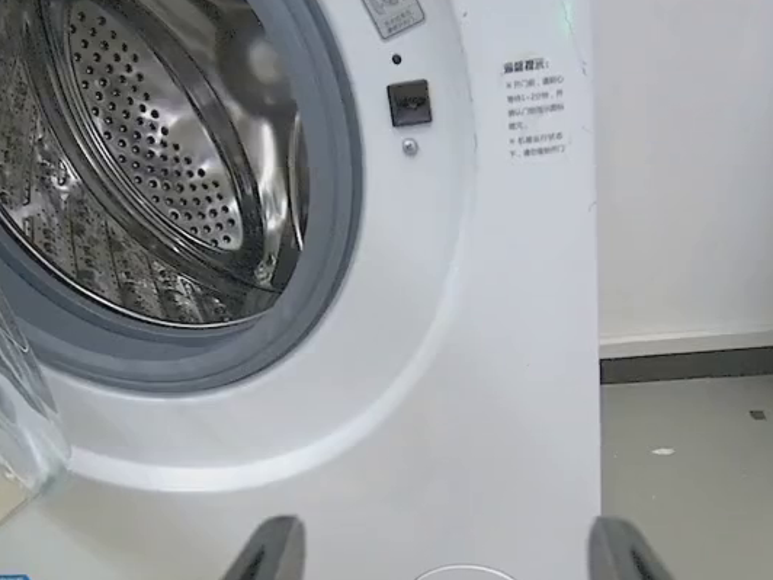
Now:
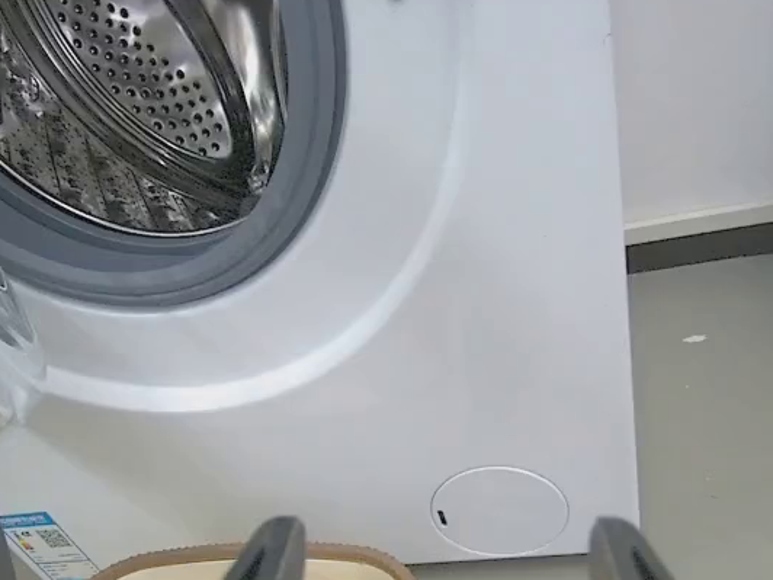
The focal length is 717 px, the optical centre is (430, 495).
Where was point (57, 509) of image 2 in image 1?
[38, 574]
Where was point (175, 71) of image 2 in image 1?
[196, 169]
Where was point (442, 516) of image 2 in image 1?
out of view
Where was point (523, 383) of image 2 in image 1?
[502, 490]
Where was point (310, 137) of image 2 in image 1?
[324, 259]
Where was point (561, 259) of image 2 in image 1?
[544, 384]
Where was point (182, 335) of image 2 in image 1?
[183, 419]
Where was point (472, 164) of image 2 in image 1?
[470, 297]
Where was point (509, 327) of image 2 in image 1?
[492, 440]
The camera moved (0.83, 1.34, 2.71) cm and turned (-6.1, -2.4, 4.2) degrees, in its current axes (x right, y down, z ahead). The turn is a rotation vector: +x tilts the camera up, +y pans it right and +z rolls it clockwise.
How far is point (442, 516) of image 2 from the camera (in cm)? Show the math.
In image 1: out of view, so can't triangulate
Depth: about 59.5 cm
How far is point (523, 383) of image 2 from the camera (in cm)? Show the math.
In image 1: (502, 490)
Lens distortion: small
With the camera's turn undone = (502, 490) rotated by (6.1, 2.4, -4.2) degrees = (530, 407)
Disparity in y = 407 - 383 = 24 px
Pixels from centre = 407 - 495 = -88 px
Depth = (focal length * move down - pixels from centre * move ahead) / disparity = (717 * 1.34 - (-88) * 2.71) / 24 = (960.78 - (-238.48)) / 24 = 1199.26 / 24 = 50.0 cm
